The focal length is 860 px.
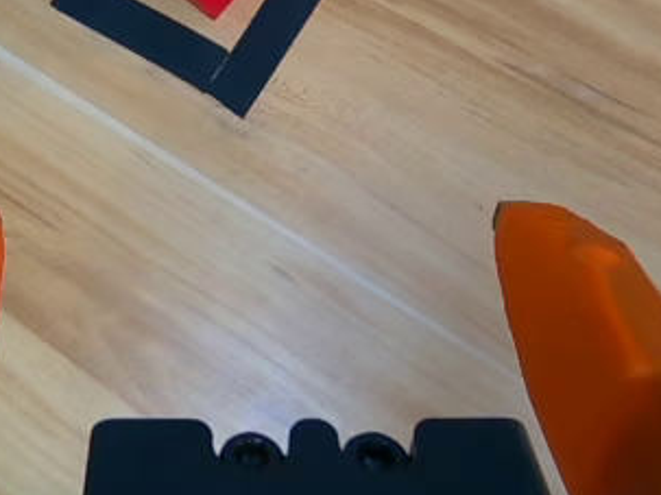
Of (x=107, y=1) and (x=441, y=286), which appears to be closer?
(x=441, y=286)

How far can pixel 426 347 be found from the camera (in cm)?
32.2

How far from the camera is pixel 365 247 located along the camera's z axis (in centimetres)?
32.7

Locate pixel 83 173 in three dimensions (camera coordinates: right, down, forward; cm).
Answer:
(-10.1, -3.0, 34.2)

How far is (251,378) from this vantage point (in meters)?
0.327

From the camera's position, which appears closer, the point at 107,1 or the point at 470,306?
the point at 470,306

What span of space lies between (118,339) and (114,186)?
2.41 inches

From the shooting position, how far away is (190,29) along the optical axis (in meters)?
0.342

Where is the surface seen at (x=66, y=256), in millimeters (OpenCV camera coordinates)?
(-108, 4, 340)

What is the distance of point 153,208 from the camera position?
33.7cm

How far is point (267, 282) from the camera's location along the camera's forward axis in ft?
1.082

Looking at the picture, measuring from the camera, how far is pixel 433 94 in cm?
32.8

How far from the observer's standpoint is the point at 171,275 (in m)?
0.334

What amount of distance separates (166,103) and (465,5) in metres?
0.123

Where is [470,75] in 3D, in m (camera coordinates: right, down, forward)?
(0.052, -0.065, 0.327)

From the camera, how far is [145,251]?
33.6 cm

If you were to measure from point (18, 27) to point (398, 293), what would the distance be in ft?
0.642

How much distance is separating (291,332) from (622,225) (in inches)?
4.90

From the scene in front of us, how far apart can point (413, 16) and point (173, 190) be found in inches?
4.56

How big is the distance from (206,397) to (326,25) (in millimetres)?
152
